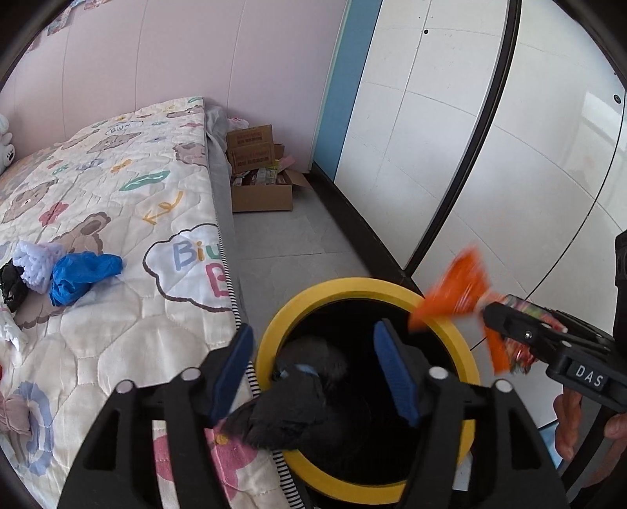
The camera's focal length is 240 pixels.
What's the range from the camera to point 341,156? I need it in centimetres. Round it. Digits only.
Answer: 125
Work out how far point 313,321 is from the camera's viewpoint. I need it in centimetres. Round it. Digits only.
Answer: 29
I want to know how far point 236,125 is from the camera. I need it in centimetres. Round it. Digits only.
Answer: 109
